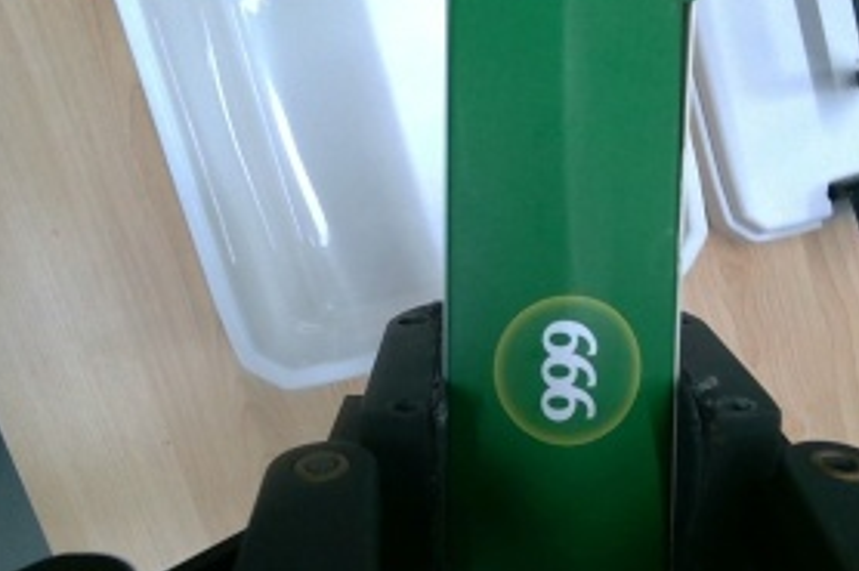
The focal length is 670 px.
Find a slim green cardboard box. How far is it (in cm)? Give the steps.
Pixel: (567, 23)
Edge pixels: (446, 322), (675, 324)
Size in the image = sqrt((675 - 446)**2 + (324 - 322)**2) = 229 px
Actual size ~ 2.8 cm
Distance from the camera = focal length * actual size / size in the image = 670 * 2.8 / 229 = 8.2 cm
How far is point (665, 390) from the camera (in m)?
0.082
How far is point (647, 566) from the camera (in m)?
0.083
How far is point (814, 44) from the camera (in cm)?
34.6
